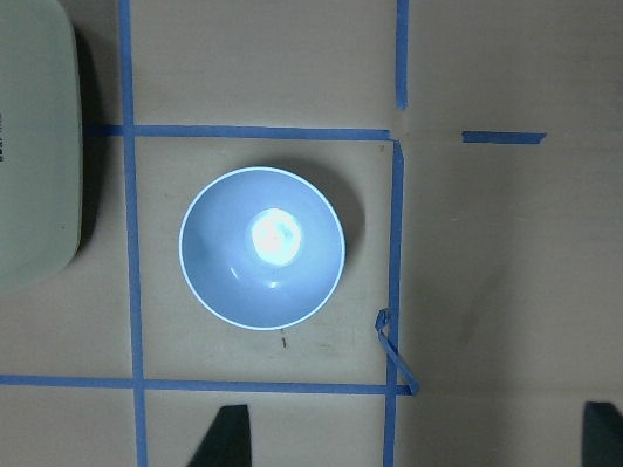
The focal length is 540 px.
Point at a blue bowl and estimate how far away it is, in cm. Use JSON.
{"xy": [261, 234], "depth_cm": 49.3}
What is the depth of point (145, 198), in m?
0.492
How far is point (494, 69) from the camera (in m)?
0.470
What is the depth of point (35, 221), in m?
0.416
